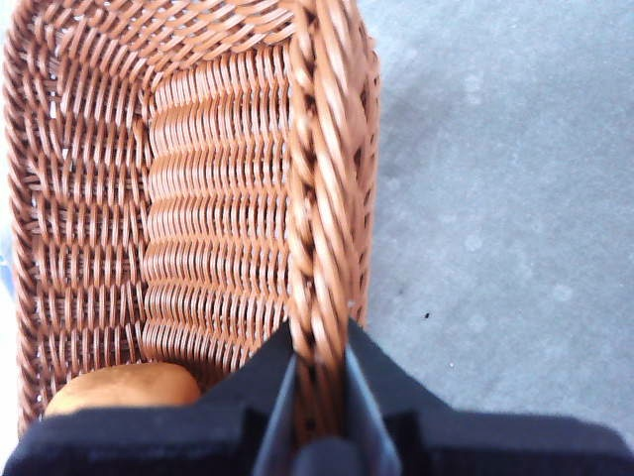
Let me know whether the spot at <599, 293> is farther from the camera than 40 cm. No
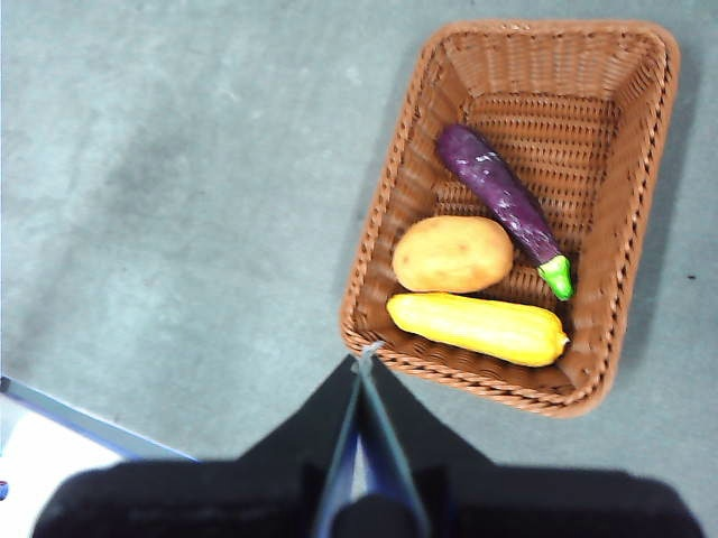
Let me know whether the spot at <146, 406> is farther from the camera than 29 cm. Yes
